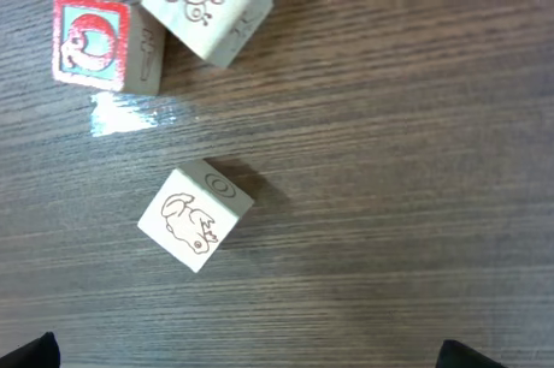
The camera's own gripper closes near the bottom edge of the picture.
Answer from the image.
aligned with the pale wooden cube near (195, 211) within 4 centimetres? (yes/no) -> yes
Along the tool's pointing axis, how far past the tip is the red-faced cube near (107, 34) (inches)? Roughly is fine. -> 3
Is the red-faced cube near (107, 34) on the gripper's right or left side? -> left
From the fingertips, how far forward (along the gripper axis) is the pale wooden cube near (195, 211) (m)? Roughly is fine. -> 0.06
